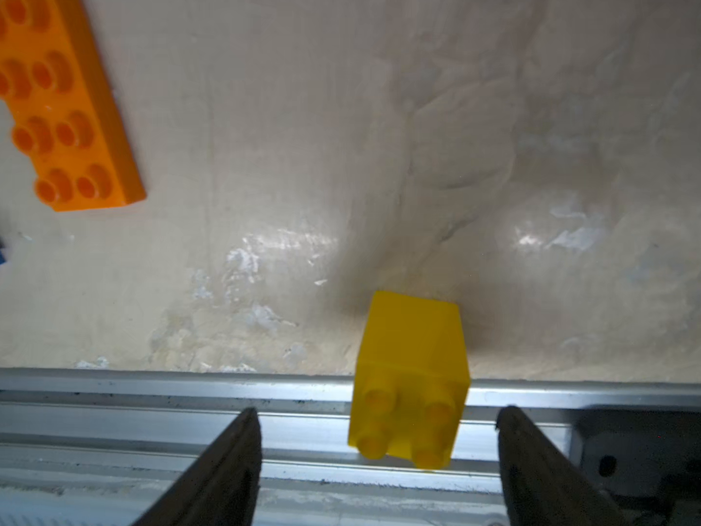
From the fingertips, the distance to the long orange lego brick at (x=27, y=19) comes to 15.5 cm.
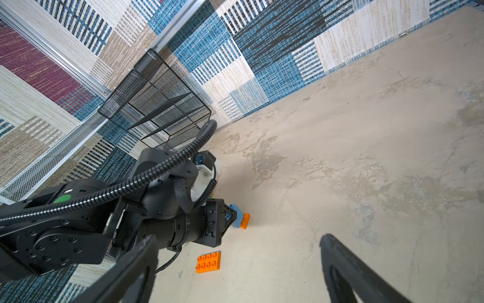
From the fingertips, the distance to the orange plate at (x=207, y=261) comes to 36.0 cm.
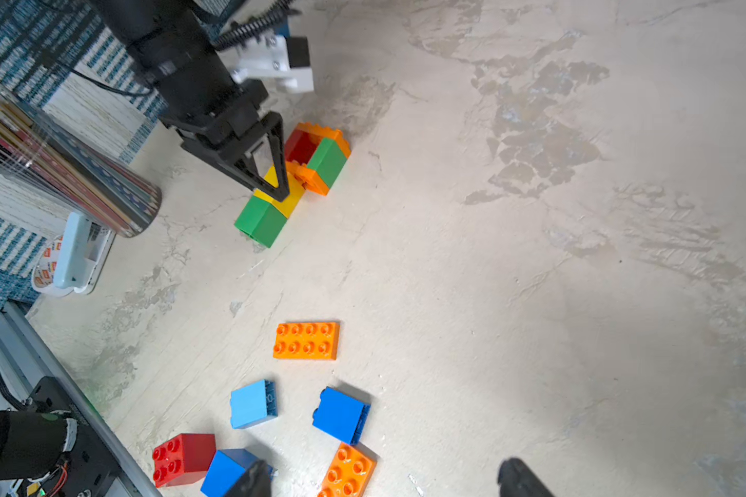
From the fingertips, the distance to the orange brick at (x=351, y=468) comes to 19.7 cm.
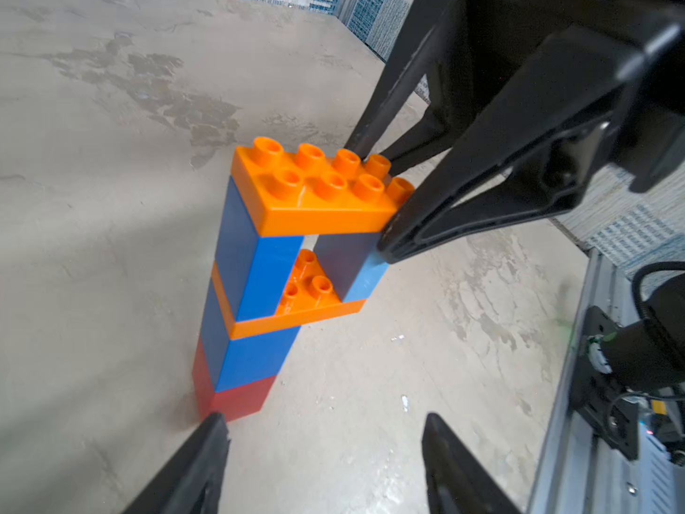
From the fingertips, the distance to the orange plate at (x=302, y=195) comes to 6.6 cm.
